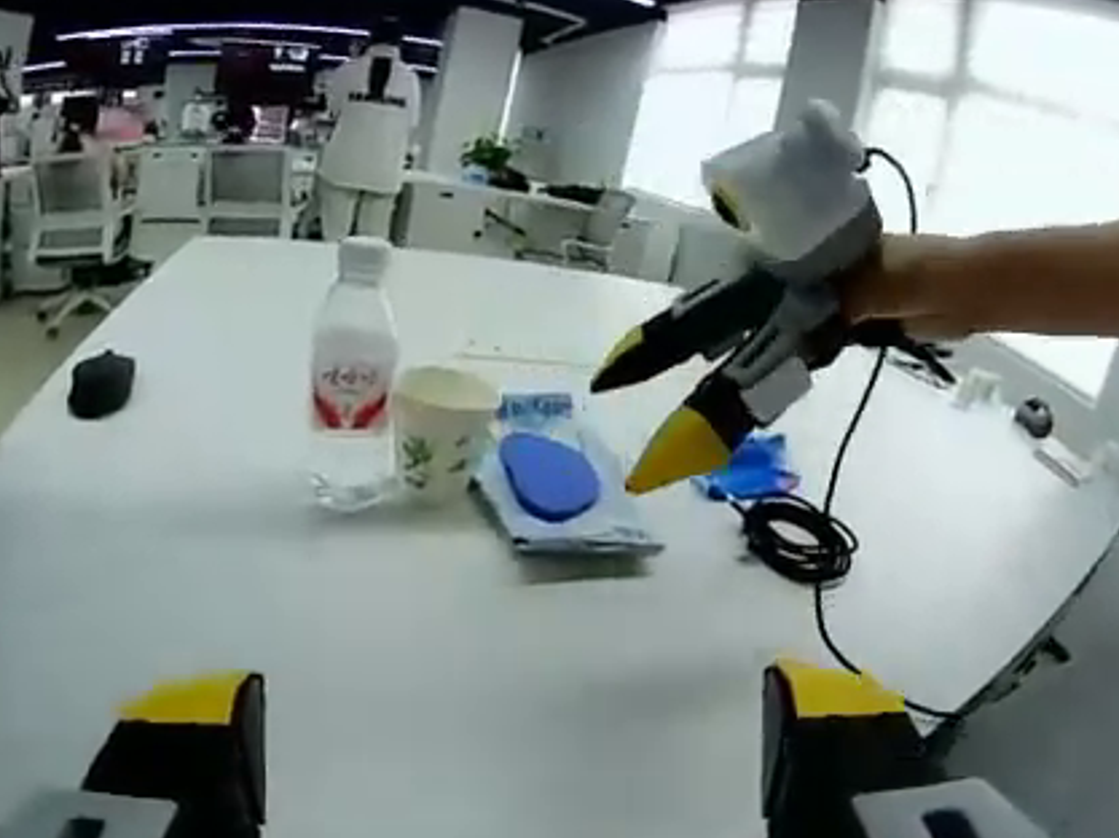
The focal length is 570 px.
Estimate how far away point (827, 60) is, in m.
2.54
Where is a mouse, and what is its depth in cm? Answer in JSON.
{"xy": [100, 390], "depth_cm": 39.4}
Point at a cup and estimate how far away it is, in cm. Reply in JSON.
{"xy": [446, 406], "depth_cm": 35.4}
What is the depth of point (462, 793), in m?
0.21
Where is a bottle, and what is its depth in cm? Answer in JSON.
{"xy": [355, 350], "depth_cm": 31.7}
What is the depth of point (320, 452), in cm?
34.6
